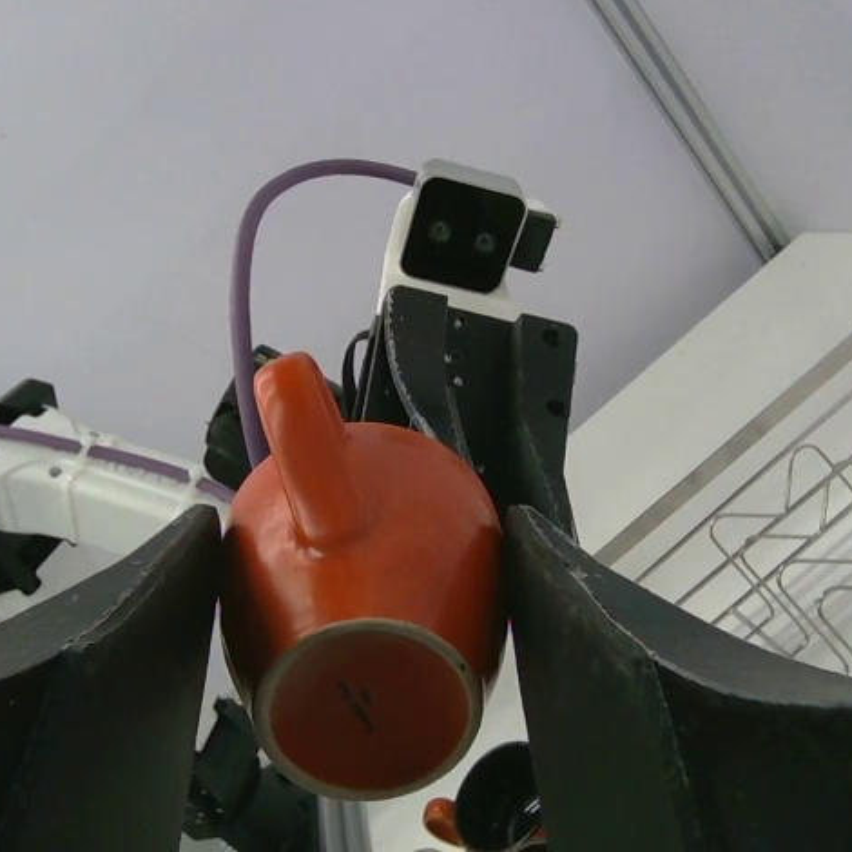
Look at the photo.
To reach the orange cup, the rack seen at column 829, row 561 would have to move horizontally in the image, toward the left.
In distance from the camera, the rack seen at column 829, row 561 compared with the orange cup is farther.
